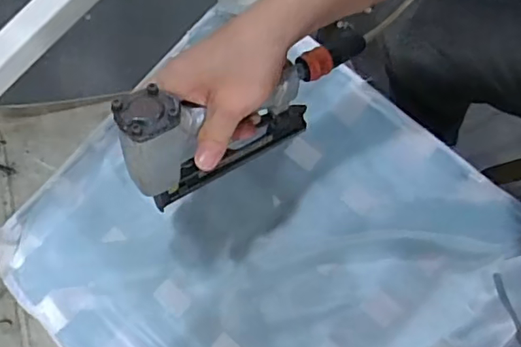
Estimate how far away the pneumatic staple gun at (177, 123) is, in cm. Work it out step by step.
Endpoints: (127, 173), (365, 39)
Physical span ≈ 25.5 cm
Span in pixels = √((365 - 127)² + (173 - 39)²) = 273 px
Focal length ≈ 520 px
Distance = focal length · physical span / span in pixels = 520 · 25.5 / 273 = 48.6 cm
